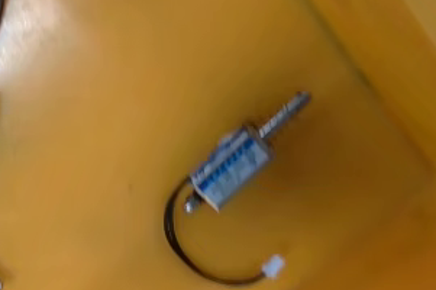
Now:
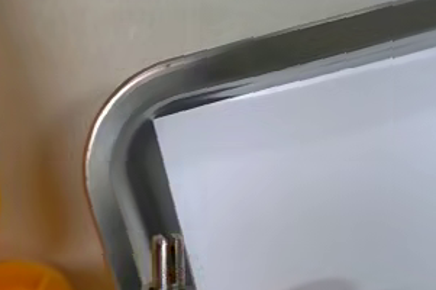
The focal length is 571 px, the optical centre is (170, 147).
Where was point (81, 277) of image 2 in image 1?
out of view
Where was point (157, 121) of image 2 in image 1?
out of view
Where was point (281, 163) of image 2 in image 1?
out of view
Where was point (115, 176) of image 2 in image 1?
out of view
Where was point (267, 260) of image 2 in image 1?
out of view
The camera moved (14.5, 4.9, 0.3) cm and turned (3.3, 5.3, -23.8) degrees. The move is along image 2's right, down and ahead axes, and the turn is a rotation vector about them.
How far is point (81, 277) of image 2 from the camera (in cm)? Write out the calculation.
Same point in image 1: out of view, so can't triangulate
Depth ~ 23.6 cm
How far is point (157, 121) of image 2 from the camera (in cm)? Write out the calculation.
Same point in image 1: out of view, so can't triangulate
Depth ~ 21.7 cm
